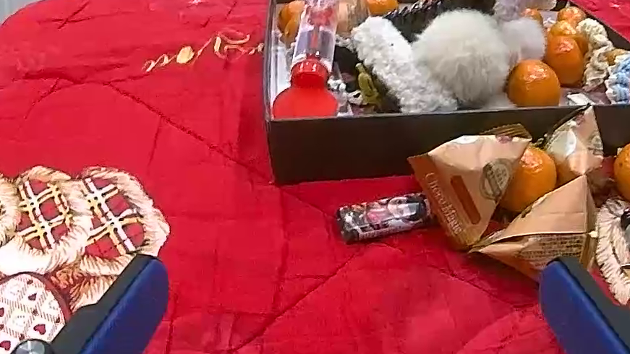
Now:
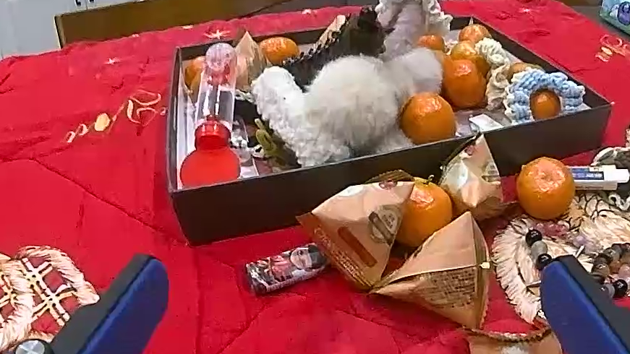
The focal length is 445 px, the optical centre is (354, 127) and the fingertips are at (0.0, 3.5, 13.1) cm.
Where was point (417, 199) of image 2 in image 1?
[526, 160]
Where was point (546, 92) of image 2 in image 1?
out of view
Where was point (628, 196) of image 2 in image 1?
out of view
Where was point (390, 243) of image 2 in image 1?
[496, 201]
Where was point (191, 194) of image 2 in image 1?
[289, 126]
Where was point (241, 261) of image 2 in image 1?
[334, 204]
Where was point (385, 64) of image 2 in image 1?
[498, 25]
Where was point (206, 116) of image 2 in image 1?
[306, 54]
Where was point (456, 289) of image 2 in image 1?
[563, 255]
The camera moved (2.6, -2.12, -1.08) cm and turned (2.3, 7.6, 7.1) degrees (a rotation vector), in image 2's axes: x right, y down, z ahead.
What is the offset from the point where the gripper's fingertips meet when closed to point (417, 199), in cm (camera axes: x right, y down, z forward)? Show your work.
Match in image 1: (526, 160)
Lens distortion: too large to triangulate
Depth ≈ 22.6 cm
Right of the camera = (x - centre x) * depth / focal length = (417 - 354) * 22.6 / 445 = 3.2 cm
Down from the camera = (y - centre y) * depth / focal length = (199 - 127) * 22.6 / 445 = 3.7 cm
From the fingertips = (right, down, depth) - fingertips = (3.2, 3.7, 22.6) - (0.0, 3.5, 13.1) = (3.2, 0.2, 9.5) cm
Would the fingertips close on that exact spot? no
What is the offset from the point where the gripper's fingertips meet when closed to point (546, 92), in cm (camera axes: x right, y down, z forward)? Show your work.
Match in image 1: out of view, so can't triangulate
Depth ≈ 31.8 cm
Right of the camera ≈ 14.7 cm
Down from the camera ≈ -2.7 cm
From the fingertips = (right, down, depth) - fingertips = (14.7, -2.7, 31.8) - (0.0, 3.5, 13.1) = (14.7, -6.2, 18.7) cm
Would the fingertips close on that exact spot? no
